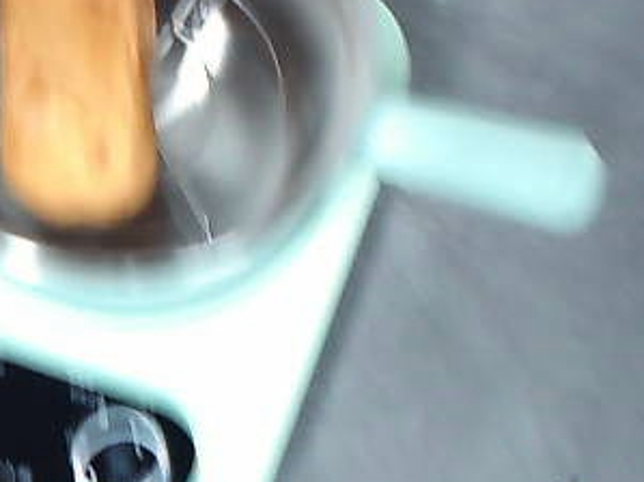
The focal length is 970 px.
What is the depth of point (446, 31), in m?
0.46
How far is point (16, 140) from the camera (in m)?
0.29
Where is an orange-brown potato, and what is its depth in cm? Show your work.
Pixel: (78, 20)
Edges: (1, 78), (148, 75)
Apparent size = √((148 − 1)² + (78 − 75)²) = 147 px
Real size ≈ 4.3 cm
Depth = focal length × real size / apparent size = 970 × 4.3 / 147 = 28.4 cm
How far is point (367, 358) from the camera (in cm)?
42.2
